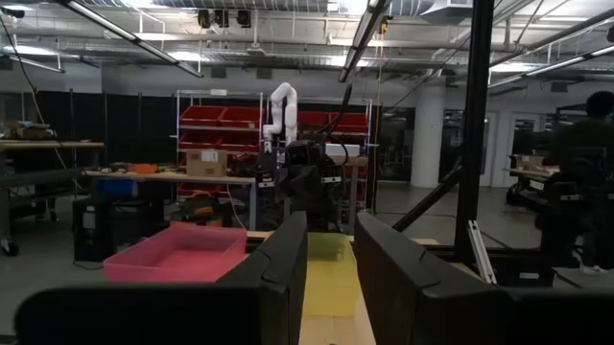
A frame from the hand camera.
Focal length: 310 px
how far is point (418, 62) from point (298, 52) in real life
1: 44 cm
2: 163 cm
3: 85 cm
Answer: 2
How much is the distance from point (414, 58) to point (372, 228)?
1: 227 cm
2: 114 cm
3: 896 cm
4: 451 cm
Answer: 4
Is point (35, 33) farther from the camera than point (225, 258)?
1: No
2: Yes
Answer: 2
Quick one: depth of point (372, 228)?
1: 3 cm
2: 17 cm
3: 9 cm
4: 5 cm
Answer: 3
Give me the direct distance from point (225, 258) to point (35, 33).
1: 125 cm
2: 515 cm
3: 254 cm
4: 62 cm
Answer: 2
Is point (298, 52) or point (210, 144) the nearer one?
1: point (210, 144)
2: point (298, 52)
Answer: 1
